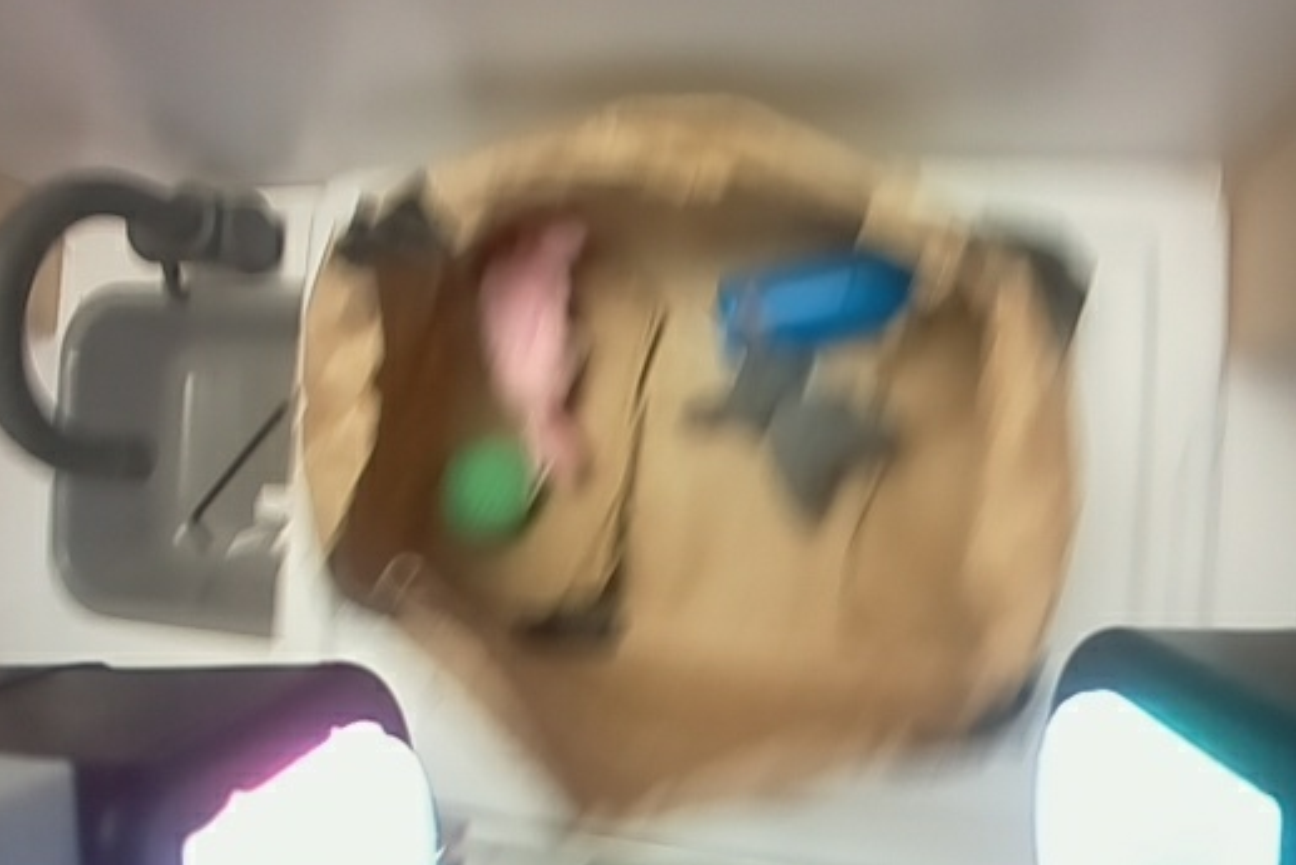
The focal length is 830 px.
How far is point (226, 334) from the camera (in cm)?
41.4
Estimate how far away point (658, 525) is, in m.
0.357
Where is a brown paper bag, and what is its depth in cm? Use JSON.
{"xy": [783, 648], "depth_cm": 34.1}
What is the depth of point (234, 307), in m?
0.415
